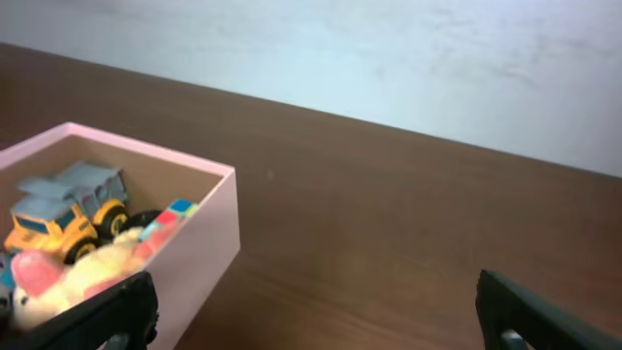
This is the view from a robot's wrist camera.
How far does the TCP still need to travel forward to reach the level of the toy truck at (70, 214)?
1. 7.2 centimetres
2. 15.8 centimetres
2.
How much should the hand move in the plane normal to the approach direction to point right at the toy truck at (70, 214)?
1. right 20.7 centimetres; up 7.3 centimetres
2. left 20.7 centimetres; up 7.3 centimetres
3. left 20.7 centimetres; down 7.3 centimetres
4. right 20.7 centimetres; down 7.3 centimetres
3.
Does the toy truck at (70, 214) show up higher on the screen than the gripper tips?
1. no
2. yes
2.
